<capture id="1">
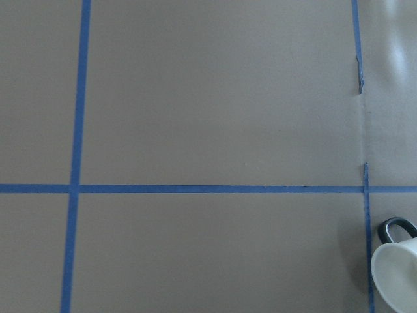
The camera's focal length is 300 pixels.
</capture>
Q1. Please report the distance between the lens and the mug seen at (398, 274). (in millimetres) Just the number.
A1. 411

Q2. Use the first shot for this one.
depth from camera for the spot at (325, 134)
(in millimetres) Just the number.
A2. 437

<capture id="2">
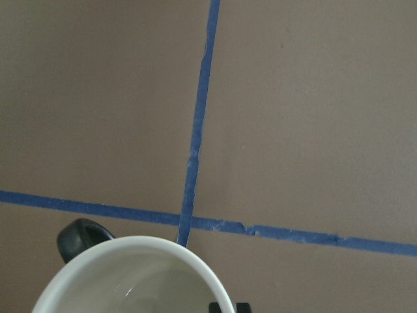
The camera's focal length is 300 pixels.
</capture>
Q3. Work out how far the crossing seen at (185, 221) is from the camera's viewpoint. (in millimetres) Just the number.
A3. 256

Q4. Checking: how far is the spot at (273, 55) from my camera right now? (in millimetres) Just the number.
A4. 297

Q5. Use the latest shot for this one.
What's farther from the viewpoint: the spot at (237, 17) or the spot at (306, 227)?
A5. spot at (237, 17)

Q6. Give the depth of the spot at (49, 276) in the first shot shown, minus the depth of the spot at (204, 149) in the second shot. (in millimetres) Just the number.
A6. 46

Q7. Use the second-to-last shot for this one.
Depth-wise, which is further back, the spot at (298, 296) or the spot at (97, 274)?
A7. spot at (298, 296)

